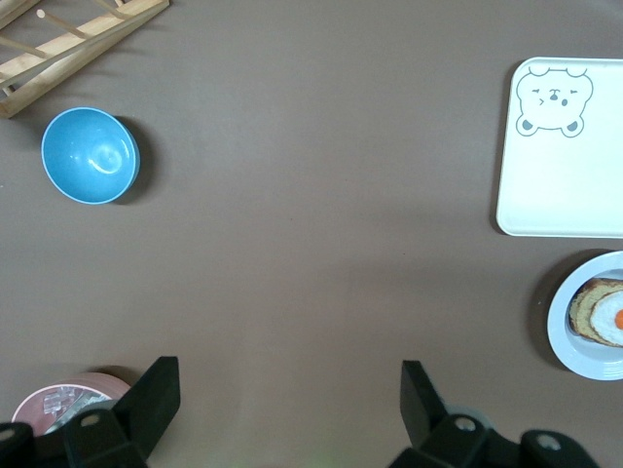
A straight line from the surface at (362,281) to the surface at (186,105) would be 39 cm long.
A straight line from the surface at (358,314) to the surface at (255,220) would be 23 cm long.
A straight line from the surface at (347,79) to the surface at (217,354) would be 49 cm long.
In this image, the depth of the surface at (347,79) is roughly 56 cm.
